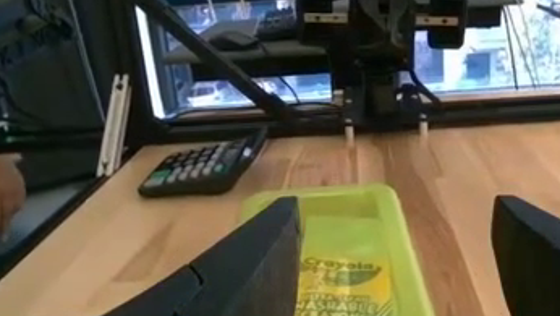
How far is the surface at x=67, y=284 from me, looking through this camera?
~481 millimeters
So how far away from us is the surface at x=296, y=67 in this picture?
~1162 millimeters
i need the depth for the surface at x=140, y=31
~766 millimeters
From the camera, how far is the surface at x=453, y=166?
~621 millimeters
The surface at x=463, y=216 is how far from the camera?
~506 millimeters
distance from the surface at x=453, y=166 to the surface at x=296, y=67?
~607 millimeters
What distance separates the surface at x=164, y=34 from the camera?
~837 millimeters
